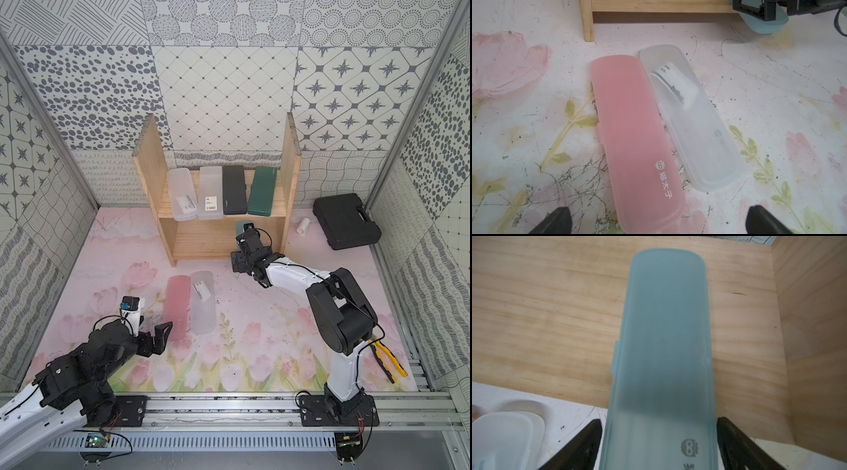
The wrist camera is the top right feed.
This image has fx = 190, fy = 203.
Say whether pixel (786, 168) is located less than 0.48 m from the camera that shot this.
Yes
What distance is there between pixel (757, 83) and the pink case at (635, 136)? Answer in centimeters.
24.9
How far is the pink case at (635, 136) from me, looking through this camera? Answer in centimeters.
22.4
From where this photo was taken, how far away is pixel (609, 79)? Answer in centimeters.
24.7
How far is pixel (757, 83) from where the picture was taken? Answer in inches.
13.4
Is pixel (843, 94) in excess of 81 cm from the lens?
No
